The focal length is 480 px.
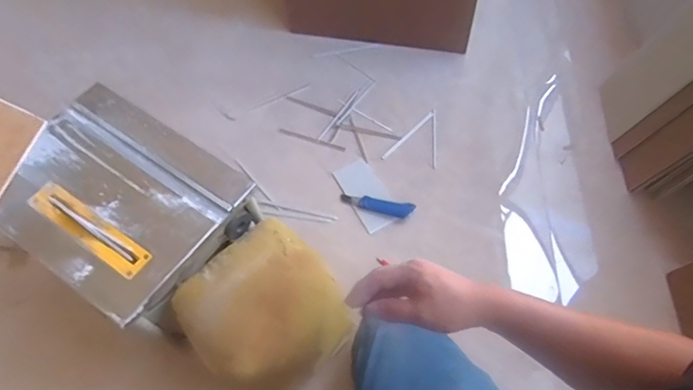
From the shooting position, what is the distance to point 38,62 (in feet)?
4.567

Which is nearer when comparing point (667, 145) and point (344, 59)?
point (667, 145)

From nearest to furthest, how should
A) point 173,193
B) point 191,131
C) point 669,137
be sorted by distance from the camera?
point 173,193 → point 669,137 → point 191,131

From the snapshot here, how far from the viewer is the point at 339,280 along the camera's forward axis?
1.042 metres

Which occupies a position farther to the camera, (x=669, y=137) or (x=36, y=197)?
(x=669, y=137)

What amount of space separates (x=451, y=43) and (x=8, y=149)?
4.025ft

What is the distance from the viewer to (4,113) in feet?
0.738

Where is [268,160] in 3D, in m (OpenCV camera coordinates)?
(-0.188, -0.083, 1.185)

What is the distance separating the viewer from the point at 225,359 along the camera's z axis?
762 mm

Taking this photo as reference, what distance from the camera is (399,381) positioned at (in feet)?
2.382

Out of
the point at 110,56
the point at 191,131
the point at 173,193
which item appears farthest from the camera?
the point at 110,56

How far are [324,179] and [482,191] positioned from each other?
1.260ft

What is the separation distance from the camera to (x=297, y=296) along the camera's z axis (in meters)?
0.798

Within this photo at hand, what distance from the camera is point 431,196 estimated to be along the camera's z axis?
113.4 cm

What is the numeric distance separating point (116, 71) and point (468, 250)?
109.1cm

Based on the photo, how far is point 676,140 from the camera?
1035 mm

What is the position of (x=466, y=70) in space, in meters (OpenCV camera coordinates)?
(0.332, -0.343, 1.318)

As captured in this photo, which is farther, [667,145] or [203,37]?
[203,37]

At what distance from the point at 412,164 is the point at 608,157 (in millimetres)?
487

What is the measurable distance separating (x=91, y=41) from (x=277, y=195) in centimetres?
76.1

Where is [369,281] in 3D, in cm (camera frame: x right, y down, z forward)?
(2.6, 9.5, 52.6)

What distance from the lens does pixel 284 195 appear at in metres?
1.149

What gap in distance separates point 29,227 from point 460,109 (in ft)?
3.326
